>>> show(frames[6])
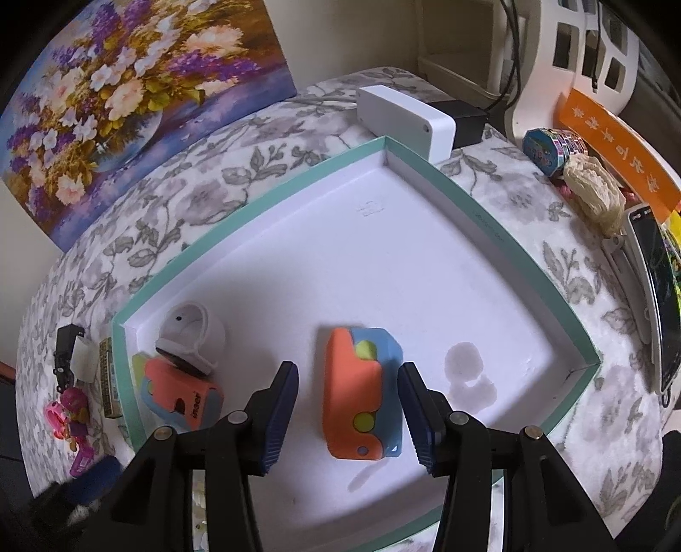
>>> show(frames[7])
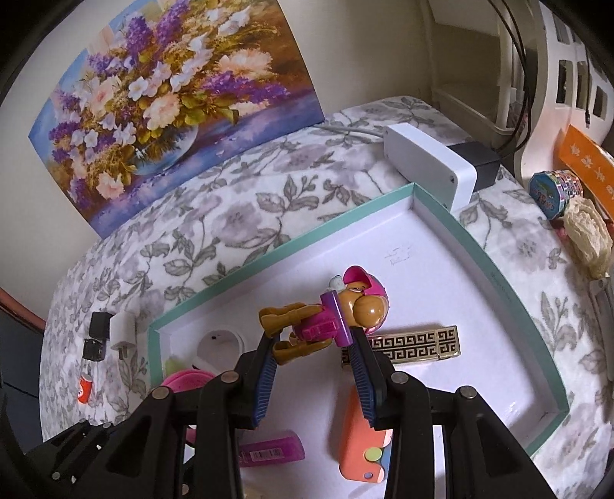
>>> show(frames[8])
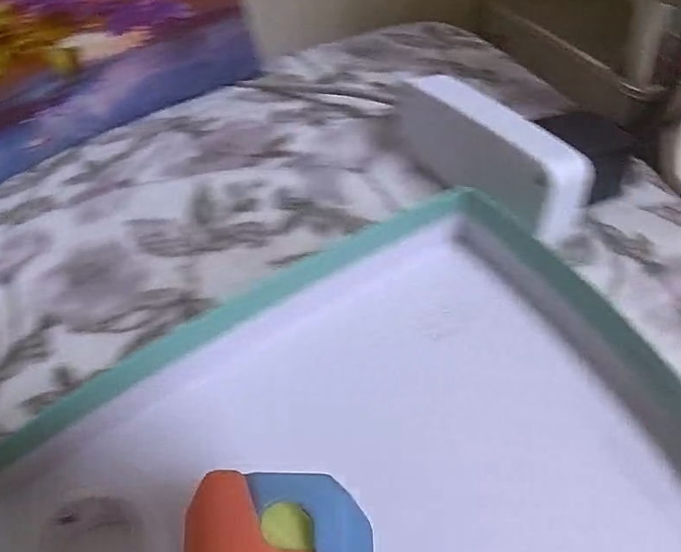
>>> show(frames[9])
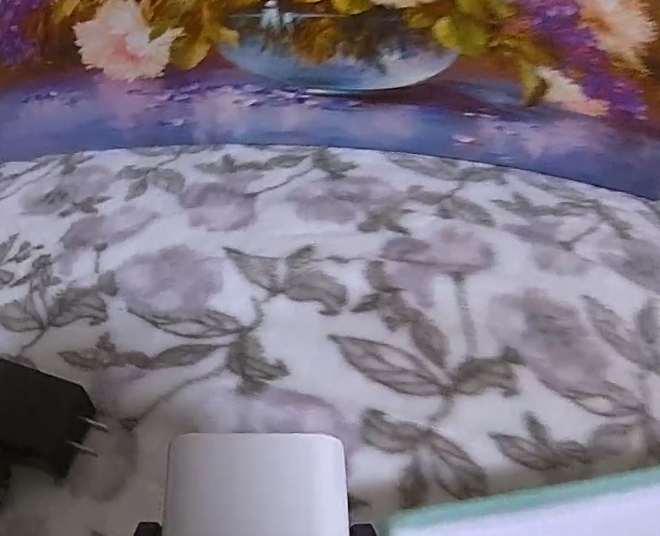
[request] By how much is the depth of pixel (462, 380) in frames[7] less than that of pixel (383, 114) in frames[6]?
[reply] 2.9 in
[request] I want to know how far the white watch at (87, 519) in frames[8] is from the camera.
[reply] 6.6 in
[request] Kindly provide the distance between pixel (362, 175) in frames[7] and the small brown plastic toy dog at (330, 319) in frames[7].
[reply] 7.7 in
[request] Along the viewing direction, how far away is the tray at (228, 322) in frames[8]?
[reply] 8.3 in
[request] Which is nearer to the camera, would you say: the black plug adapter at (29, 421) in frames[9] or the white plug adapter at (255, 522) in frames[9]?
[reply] The white plug adapter
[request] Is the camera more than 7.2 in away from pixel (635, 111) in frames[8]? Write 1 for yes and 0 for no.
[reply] 1
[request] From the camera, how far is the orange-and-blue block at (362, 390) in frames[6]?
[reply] 4.8 in
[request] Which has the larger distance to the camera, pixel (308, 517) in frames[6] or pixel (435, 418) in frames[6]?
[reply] Pixel (308, 517) in frames[6]
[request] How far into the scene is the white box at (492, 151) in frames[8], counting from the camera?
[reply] 9.8 in
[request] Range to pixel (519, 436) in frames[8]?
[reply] 7.4 in
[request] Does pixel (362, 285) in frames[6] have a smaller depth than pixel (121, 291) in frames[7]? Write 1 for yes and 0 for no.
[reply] 1
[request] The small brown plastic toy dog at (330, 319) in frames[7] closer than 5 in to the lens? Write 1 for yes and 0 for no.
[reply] 1
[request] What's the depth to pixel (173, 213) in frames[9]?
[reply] 13.1 in
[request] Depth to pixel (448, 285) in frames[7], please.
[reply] 6.3 in
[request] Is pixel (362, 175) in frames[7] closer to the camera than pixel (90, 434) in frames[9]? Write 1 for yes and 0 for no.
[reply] 0
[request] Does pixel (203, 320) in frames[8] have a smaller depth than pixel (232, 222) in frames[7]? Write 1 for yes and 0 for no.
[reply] 1
